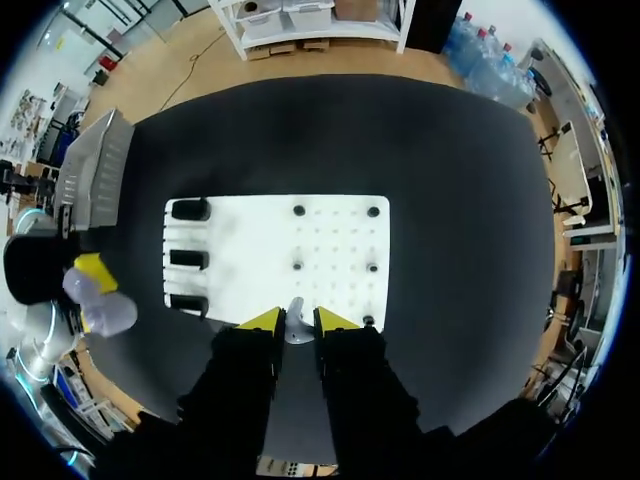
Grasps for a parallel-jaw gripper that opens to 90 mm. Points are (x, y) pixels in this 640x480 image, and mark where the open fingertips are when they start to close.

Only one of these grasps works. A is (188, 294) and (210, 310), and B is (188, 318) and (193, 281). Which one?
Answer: B

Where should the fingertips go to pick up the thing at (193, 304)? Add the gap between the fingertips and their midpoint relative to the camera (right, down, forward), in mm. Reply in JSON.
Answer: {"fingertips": [[193, 315], [195, 285]], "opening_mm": 44, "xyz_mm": [-146, 89, 238]}

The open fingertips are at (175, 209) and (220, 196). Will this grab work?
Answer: Yes

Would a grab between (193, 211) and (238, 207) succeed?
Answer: No

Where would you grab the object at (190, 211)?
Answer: [[195, 229], [197, 193]]

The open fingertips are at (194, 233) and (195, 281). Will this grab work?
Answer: Yes

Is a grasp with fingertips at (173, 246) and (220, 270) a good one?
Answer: Yes

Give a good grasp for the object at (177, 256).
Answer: [[194, 273], [195, 241]]

